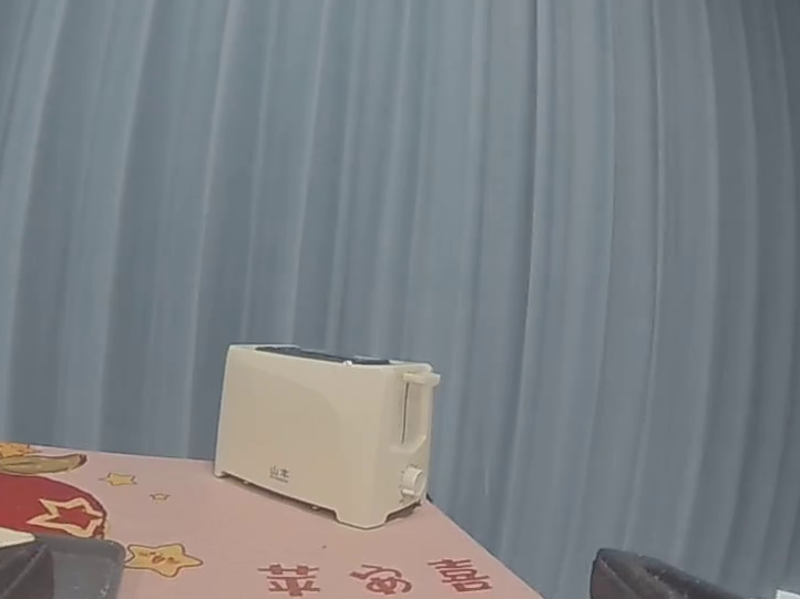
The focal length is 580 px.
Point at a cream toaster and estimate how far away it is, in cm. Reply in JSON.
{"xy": [322, 430], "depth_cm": 57.3}
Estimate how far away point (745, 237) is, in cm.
154.0
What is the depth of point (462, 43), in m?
1.352
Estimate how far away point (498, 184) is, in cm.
137.0
